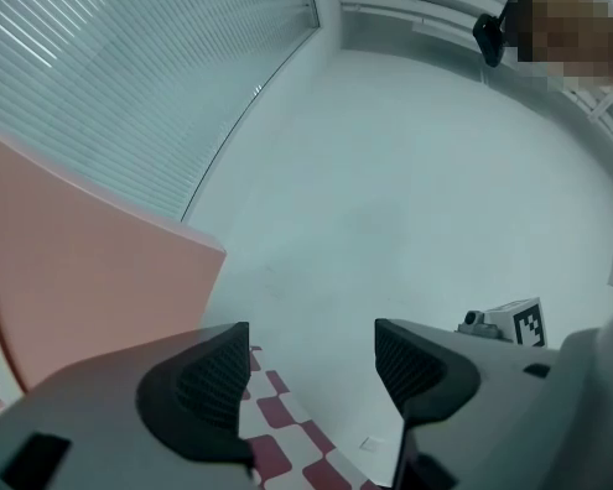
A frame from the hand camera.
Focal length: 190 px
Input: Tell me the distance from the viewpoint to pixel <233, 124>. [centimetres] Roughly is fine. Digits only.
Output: 69
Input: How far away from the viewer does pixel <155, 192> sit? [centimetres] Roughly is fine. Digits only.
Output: 53
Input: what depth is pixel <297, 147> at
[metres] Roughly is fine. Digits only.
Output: 0.92
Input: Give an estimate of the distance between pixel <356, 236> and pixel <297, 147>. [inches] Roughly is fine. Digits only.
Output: 22
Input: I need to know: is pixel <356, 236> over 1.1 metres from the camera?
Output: no
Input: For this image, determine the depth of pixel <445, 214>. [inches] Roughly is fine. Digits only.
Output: 28
